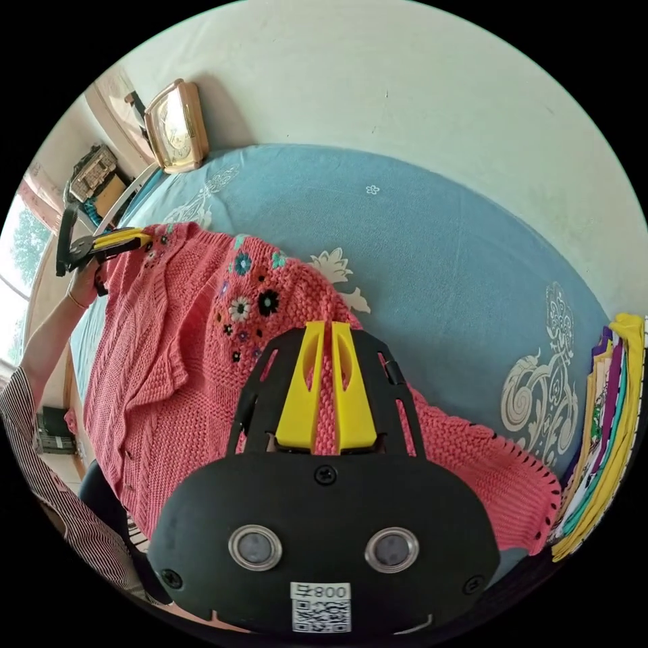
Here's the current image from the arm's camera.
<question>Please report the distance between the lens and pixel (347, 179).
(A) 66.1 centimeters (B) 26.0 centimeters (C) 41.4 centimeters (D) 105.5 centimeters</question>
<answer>B</answer>
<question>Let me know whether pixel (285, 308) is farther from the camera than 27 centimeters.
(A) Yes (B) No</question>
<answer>B</answer>
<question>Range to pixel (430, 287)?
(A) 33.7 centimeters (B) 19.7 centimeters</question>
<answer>B</answer>
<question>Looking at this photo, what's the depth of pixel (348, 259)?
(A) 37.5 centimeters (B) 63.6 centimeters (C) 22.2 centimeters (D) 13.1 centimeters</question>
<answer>C</answer>
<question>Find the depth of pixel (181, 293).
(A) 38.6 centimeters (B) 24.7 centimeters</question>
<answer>B</answer>
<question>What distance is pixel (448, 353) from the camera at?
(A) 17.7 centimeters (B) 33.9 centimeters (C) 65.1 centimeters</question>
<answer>A</answer>
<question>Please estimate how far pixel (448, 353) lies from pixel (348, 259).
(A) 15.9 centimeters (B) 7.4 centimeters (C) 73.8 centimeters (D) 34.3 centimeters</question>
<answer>A</answer>
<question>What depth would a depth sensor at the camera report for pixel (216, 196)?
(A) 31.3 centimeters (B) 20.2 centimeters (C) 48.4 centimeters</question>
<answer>A</answer>
